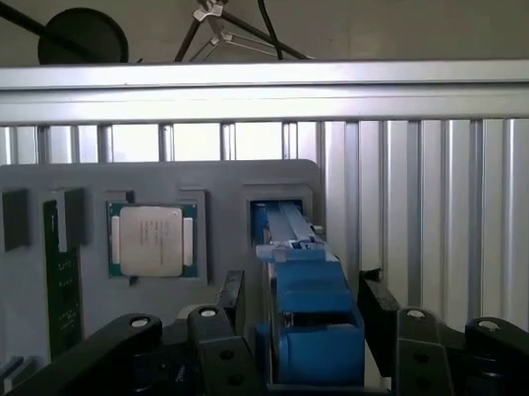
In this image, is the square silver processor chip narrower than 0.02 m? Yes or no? No
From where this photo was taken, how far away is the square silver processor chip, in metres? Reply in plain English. The camera sees the square silver processor chip at a depth of 0.226 m.
